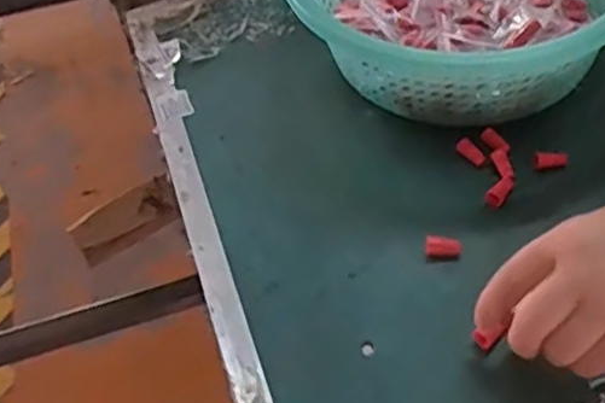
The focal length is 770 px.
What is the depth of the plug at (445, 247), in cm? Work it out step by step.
Opposite edges: (424, 247), (461, 250)
Physical span ≈ 2.5 cm
Span in pixels = sqrt((461 - 424)^2 + (250 - 247)^2) = 37 px
Distance from the camera = focal length * physical span / span in pixels = 770 * 2.5 / 37 = 52.0 cm
